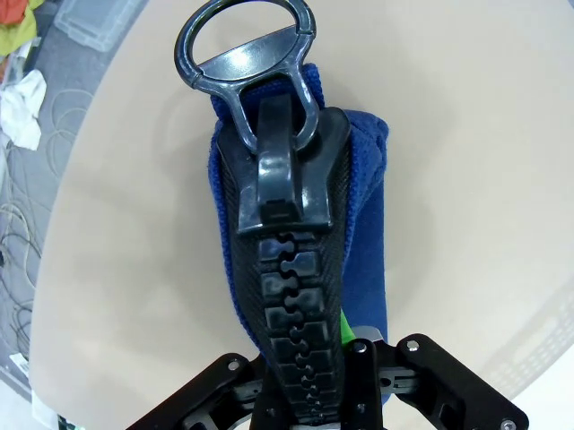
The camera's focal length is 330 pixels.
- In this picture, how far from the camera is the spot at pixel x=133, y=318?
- 20.0cm
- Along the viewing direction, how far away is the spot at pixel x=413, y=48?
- 13.1cm
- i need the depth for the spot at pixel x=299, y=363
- 7.4cm
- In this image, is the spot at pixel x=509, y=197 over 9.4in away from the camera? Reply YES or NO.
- NO
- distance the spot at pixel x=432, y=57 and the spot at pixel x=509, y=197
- 9.3cm
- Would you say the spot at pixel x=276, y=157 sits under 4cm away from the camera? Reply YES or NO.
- NO
